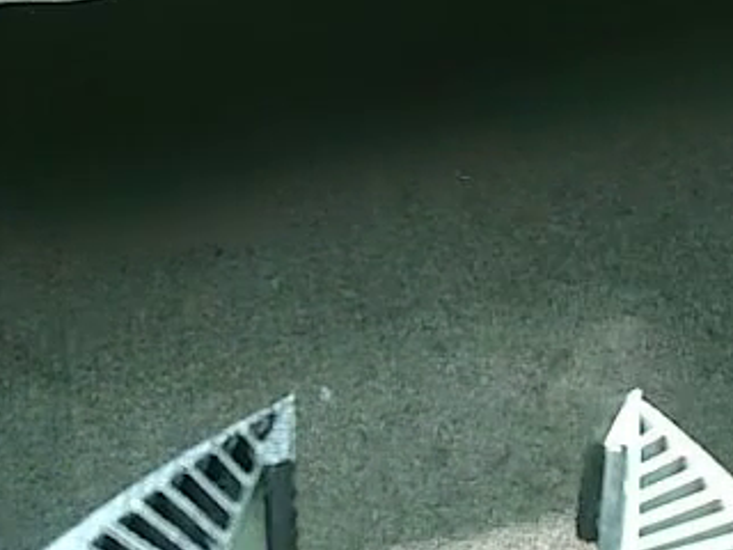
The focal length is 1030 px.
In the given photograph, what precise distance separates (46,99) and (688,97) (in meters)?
0.278

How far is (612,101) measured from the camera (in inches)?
16.38

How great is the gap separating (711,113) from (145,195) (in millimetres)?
233

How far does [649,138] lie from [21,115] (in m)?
0.273

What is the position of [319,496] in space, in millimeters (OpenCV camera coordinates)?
(-16, 77, 361)

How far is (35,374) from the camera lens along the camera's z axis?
1.333 feet

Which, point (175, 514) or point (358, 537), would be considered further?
point (358, 537)

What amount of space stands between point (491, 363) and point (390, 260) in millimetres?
59

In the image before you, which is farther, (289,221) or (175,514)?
(289,221)

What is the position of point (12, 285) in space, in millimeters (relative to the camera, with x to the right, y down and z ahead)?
(-144, 4, 429)

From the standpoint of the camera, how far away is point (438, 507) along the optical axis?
35.1cm

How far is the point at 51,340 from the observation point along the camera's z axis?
41.3cm

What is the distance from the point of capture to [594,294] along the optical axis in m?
0.378

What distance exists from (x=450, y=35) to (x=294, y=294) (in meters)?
0.136

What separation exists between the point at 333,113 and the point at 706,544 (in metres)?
0.353

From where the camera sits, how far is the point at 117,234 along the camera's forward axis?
1.413 ft

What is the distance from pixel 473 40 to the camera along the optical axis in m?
0.443

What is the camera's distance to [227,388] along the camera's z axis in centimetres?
38.8

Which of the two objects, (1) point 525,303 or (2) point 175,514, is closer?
(2) point 175,514

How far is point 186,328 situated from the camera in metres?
0.404

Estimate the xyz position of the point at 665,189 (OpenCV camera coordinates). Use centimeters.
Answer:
(11.4, -3.3, 39.3)
